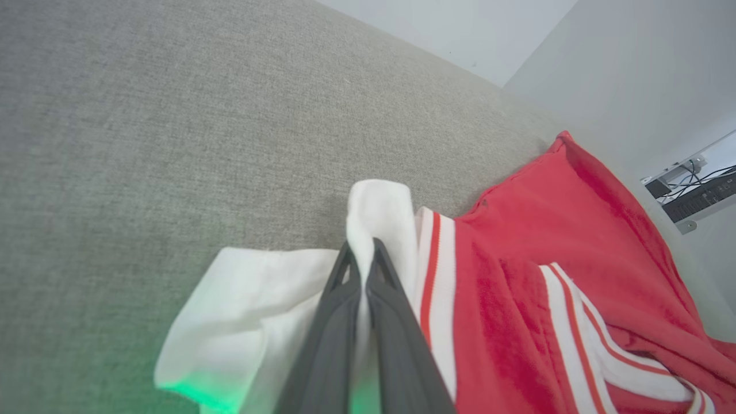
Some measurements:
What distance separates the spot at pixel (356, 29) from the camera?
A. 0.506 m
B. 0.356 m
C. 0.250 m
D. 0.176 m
C. 0.250 m
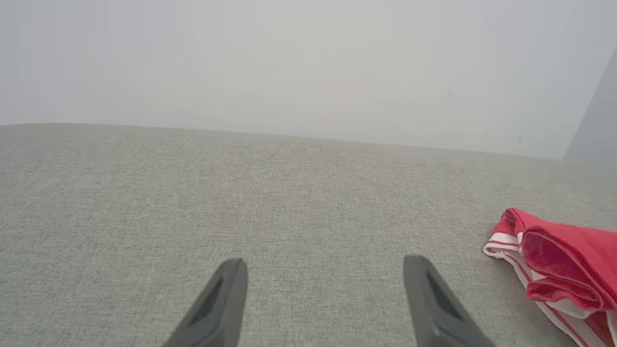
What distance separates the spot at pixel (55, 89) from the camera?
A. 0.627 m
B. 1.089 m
A. 0.627 m
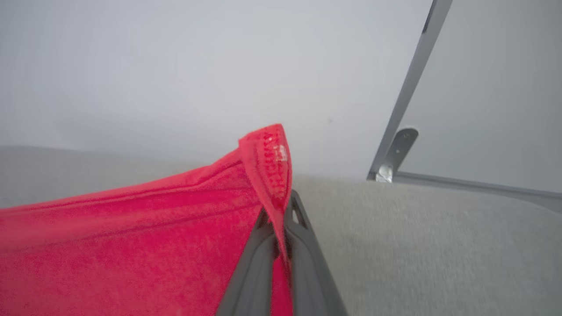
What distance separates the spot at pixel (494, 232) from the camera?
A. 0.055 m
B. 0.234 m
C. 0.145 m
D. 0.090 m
B. 0.234 m
